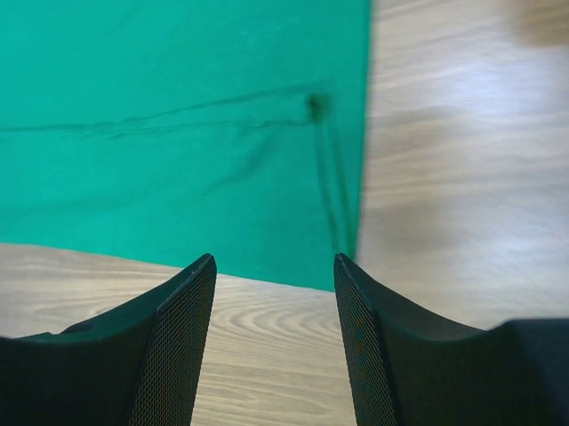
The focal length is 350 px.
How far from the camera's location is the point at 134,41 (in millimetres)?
253

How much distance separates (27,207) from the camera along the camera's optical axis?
34.1cm

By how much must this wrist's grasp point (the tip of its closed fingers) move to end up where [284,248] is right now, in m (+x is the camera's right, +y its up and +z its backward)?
(0.004, -0.005, -0.101)

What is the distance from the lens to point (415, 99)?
0.199 meters

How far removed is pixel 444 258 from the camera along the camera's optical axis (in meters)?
0.214

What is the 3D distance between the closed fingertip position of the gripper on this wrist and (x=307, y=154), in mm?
100

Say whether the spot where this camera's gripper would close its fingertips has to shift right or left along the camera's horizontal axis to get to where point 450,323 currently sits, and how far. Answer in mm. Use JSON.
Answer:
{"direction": "right", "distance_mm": 42}

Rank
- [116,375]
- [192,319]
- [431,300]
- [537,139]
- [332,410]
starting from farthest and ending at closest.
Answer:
[332,410]
[431,300]
[537,139]
[192,319]
[116,375]

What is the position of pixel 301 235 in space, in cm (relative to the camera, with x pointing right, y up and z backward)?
(1.0, -1.4, -24.3)

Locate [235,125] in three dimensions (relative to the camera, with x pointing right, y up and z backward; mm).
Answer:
(-36, 62, -241)

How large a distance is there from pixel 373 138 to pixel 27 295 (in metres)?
0.401

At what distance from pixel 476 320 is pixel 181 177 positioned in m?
0.226

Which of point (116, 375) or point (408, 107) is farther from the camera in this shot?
point (408, 107)

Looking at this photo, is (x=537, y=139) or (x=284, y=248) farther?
(x=284, y=248)

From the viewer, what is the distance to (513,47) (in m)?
0.177

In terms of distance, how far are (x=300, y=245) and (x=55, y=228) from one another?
0.247m

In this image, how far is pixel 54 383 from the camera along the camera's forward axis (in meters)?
0.052

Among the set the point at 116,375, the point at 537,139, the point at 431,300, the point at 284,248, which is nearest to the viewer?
the point at 116,375

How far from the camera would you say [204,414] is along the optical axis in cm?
32.2

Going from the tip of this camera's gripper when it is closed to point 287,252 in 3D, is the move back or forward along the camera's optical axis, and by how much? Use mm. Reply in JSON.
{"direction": "forward", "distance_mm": 101}

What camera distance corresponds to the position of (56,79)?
28.9cm

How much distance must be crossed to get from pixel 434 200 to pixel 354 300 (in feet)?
0.423

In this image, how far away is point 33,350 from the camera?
4.4cm

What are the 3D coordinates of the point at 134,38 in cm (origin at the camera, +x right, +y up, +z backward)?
(-11.1, 12.9, -25.3)

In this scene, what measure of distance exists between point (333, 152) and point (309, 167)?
19 mm

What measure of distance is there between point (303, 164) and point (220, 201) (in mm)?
71
